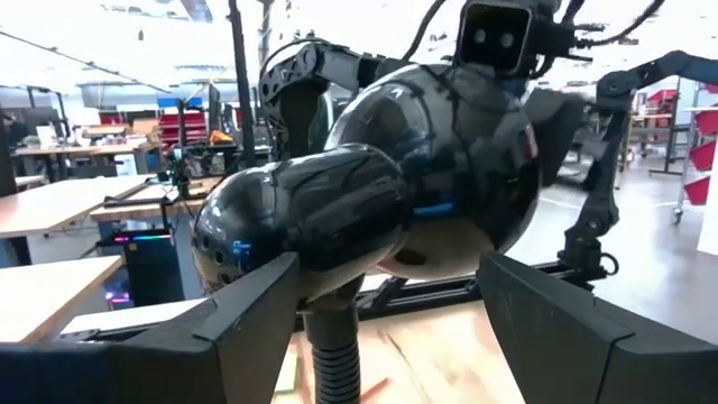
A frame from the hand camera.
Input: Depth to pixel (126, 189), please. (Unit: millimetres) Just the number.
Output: 2263
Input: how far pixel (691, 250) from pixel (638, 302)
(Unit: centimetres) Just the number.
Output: 125.2
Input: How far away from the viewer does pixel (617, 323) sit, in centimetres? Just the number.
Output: 6.3
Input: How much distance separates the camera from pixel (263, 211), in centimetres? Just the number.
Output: 10.9
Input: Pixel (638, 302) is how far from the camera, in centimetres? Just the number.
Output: 225.0
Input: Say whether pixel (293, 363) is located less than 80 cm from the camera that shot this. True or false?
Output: true
